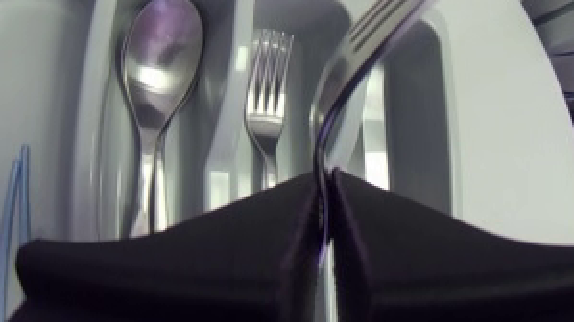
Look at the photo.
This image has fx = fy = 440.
### the depth at the surface at column 392, row 117? I need it in centimeters.
It's roughly 27.5 centimeters from the lens.

### quick q: the surface at column 302, row 69 under 10 centimeters from the cam?
No.

### Roughly how far is the surface at column 263, row 221 from the surface at column 302, row 69 in the actual scene? I need it in centimeters.
Best guess: 19.5 centimeters.

### Camera distance of the surface at column 64, row 232? I need it in centimeters.
Looks like 20.0 centimeters.

### Depth to the surface at column 189, row 89, please. I need it in centimeters.
Maybe 22.5 centimeters.

### How far away does the surface at column 98, row 135 sit from the point where this was shot? I need it in centimeters.
Close to 16.4 centimeters.

